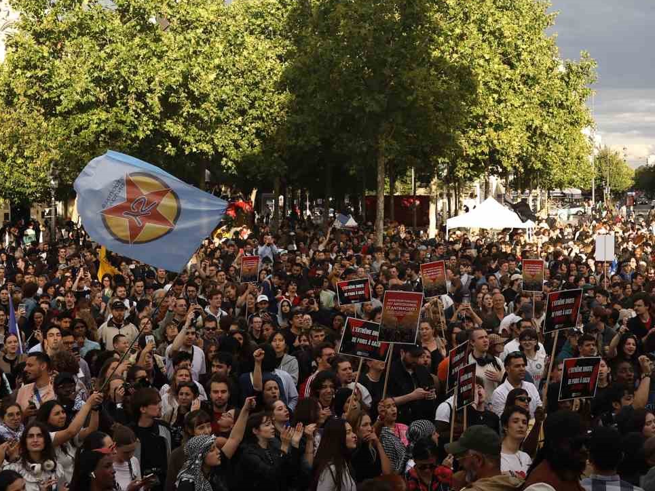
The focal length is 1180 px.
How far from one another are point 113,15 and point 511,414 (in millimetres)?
33595

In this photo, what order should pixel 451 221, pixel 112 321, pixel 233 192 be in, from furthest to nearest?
1. pixel 233 192
2. pixel 451 221
3. pixel 112 321

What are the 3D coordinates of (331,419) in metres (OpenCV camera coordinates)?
(0.02, 1.05, 7.09)

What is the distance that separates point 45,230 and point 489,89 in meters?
20.1

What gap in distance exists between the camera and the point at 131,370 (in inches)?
405

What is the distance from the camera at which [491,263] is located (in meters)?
24.1

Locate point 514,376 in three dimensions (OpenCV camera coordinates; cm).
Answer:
(156, 109, 984)

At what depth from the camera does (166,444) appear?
8.24m

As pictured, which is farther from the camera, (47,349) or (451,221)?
(451,221)

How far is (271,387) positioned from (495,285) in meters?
9.45

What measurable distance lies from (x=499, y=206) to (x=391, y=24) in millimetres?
6273

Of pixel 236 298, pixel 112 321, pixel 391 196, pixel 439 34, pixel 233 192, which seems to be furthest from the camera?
pixel 233 192

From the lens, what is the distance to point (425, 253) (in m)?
28.0

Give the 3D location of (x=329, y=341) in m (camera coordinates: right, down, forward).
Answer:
(0.02, 0.92, 11.32)

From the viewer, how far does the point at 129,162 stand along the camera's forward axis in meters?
11.0

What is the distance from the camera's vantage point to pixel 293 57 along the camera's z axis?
43684 mm

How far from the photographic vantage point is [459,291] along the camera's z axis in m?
19.6

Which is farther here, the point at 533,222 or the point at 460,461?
the point at 533,222

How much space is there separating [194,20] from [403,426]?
3294 cm

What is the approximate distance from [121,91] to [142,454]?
31415 mm

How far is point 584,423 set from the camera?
28.2ft

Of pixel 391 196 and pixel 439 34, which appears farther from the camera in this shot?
pixel 391 196

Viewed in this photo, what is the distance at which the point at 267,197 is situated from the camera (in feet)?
253
